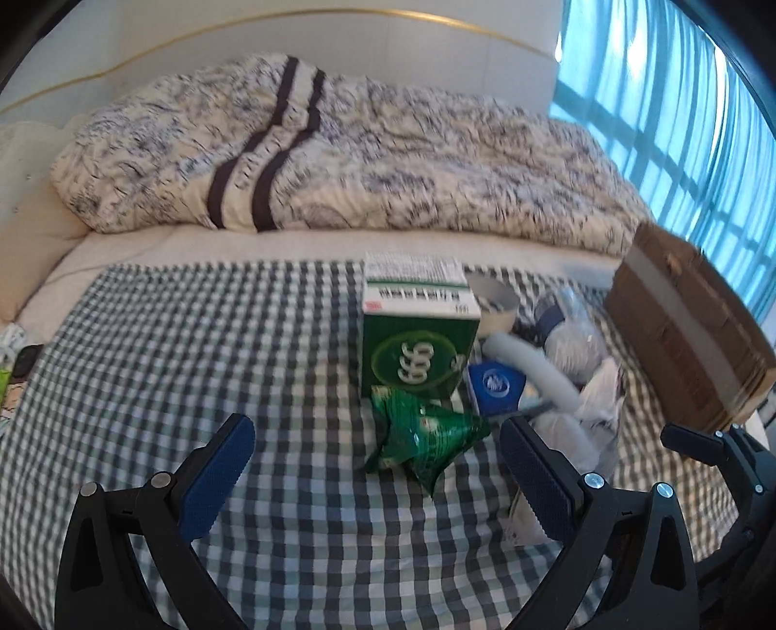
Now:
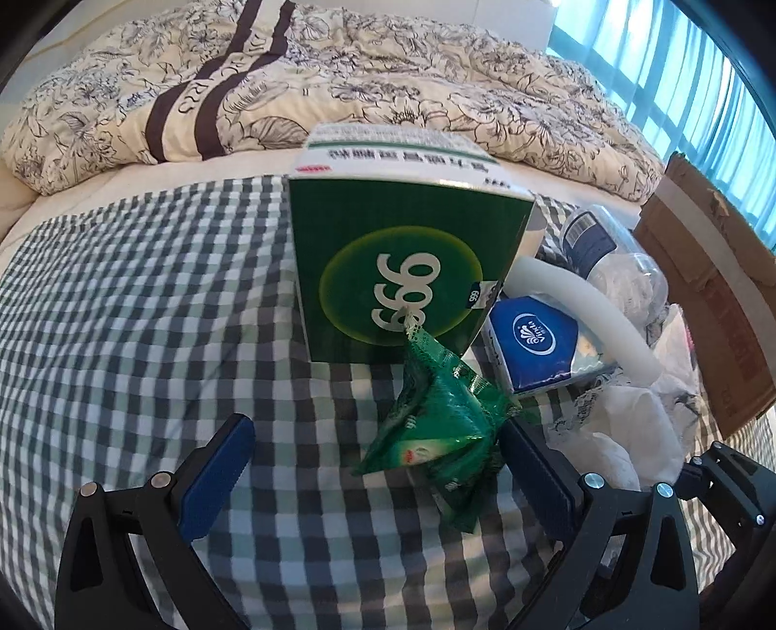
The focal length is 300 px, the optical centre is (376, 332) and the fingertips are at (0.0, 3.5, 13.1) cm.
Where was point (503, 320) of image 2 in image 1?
[477, 374]
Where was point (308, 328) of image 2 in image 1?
[362, 378]
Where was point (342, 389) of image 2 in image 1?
[378, 413]
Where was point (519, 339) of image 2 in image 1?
[485, 386]
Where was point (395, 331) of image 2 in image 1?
[409, 382]
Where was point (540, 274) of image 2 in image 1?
[503, 345]
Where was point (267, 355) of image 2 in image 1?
[334, 394]
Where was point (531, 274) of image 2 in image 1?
[497, 345]
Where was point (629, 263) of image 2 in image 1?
[575, 332]
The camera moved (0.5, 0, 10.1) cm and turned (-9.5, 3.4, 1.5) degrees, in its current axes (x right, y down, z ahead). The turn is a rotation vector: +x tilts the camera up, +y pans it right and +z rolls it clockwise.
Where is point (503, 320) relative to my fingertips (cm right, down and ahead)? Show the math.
In image 1: (477, 374)
Lens distortion: small
Corrected for the turn = (477, 374) rotated by (9.5, -3.4, -1.5) degrees = (457, 321)
Disparity in x = 457 − 503 = -46 px
Pixels from centre = 457 − 376 = 81 px
Depth = (focal length × move right − pixels from centre × move ahead) ÷ disparity = (300 × 0.5 − 81 × 10.1) ÷ (-46) = (150 − 818.1) ÷ (-46) = -668.1 ÷ (-46) = 14.5 cm
Right of the camera ≈ 6.6 cm
Down from the camera ≈ -0.6 cm
Offset = (right, down, depth) − fingertips = (6.6, -0.6, 14.5) − (0.0, 3.5, 13.1) = (6.6, -4.1, 1.4) cm
Between the fingers? no
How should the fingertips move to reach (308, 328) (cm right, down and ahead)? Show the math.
In image 1: (362, 378)
Lens distortion: small
Corrected for the turn = (362, 378) rotated by (9.5, -3.4, -1.5) degrees = (345, 329)
Disparity in x = 345 − 308 = 37 px
Pixels from centre = 345 − 376 = -31 px
Depth = (focal length × move right − pixels from centre × move ahead) ÷ disparity = (300 × 0.5 − (-31) × 10.1) ÷ 37 = (150 − (-313.1)) ÷ 37 = 463.1 ÷ 37 = 12.5 cm
Right of the camera = (x − centre x) × depth ÷ focal length = (308 − 376) × 12.5 ÷ 300 = -2.8 cm
Down from the camera = (y − centre y) × depth ÷ focal length = (328 − 332) × 12.5 ÷ 300 = -0.2 cm
Offset = (right, down, depth) − fingertips = (-2.8, -0.2, 12.5) − (0.0, 3.5, 13.1) = (-2.8, -3.7, -0.6) cm
Between the fingers? no
